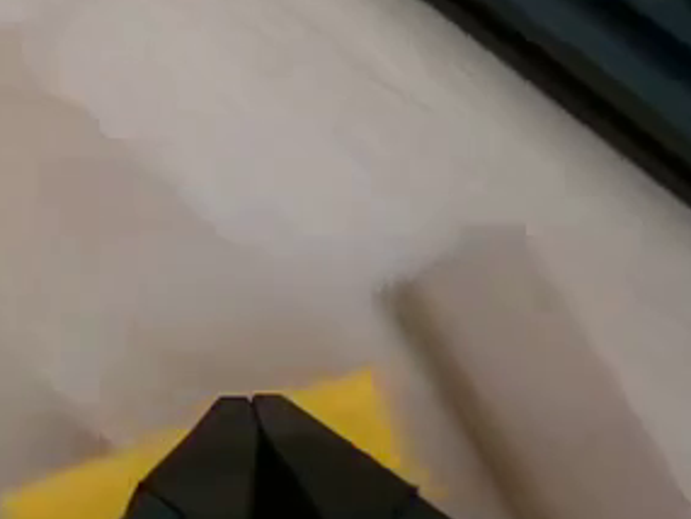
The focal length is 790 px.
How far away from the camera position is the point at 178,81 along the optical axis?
163 millimetres

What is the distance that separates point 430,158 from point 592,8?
0.129 ft

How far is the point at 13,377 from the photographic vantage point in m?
0.15

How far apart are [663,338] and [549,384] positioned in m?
0.03

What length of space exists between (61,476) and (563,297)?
0.10 metres

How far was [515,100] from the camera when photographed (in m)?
0.17

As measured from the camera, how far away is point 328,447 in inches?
3.39

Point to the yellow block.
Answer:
(88,510)

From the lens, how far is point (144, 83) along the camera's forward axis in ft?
0.53

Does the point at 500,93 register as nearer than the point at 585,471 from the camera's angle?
No

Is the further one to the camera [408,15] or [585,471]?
[408,15]

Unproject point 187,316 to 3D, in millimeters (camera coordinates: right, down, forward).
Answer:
(-32, 12, 156)

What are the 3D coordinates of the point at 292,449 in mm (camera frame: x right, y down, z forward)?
(-6, 20, 84)

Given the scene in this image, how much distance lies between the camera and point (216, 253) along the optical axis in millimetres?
159

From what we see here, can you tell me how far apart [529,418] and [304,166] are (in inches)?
2.53

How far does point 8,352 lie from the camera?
0.496 ft

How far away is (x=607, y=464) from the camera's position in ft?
0.49
